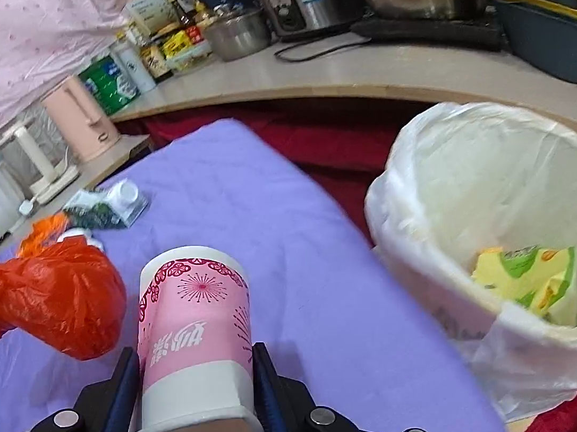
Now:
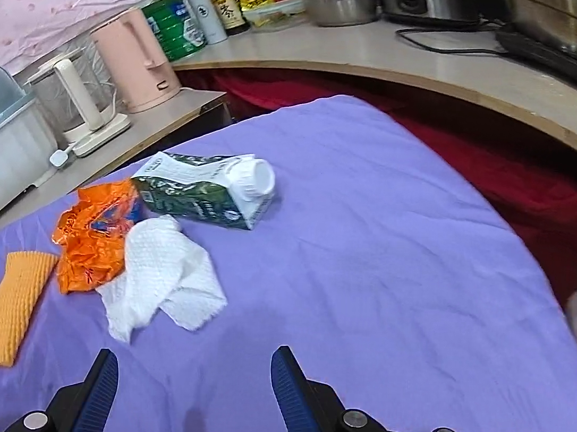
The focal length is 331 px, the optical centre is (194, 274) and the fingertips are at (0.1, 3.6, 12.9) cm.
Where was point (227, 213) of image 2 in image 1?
[112, 219]
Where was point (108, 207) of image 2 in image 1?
[52, 232]
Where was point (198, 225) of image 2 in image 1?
[102, 232]
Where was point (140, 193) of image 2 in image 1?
[69, 219]
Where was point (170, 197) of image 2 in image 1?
[83, 217]
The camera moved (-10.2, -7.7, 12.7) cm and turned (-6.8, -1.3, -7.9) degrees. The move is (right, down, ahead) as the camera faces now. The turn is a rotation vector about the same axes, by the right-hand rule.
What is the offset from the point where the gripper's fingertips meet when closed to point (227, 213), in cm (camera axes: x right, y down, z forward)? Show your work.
Same point in image 1: (112, 219)
Lens distortion: small
Corrected for the turn = (112, 219) rotated by (6.8, 1.3, 7.9) degrees = (129, 167)
Parallax in x = 129 - 227 = -98 px
Pixels from centre = 129 - 194 = -65 px
Depth = (focal length × move right - pixels from centre × move ahead) / parallax = (331 × (-10.2) - (-65) × 12.7) / (-98) = (-3376.2 - (-825.5)) / (-98) = -2550.7 / (-98) = 26.0 cm
Right of the camera = (x - centre x) × depth / focal length = (227 - 194) × 26.0 / 331 = 2.6 cm
Down from the camera = (y - centre y) × depth / focal length = (213 - 274) × 26.0 / 331 = -4.8 cm
From the fingertips = (right, down, depth) - fingertips = (2.6, -4.8, 26.0) - (0.1, 3.6, 12.9) = (2.5, -8.4, 13.1) cm
Between the fingers? no
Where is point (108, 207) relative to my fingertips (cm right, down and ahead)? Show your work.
Same point in image 1: (52, 232)
Lens distortion: too large to triangulate
Depth ≈ 32.9 cm
Right of the camera ≈ -8.9 cm
Down from the camera ≈ -6.9 cm
From the fingertips = (right, down, depth) - fingertips = (-8.9, -6.9, 32.9) - (0.1, 3.6, 12.9) = (-9.0, -10.5, 20.0) cm
Between the fingers? no
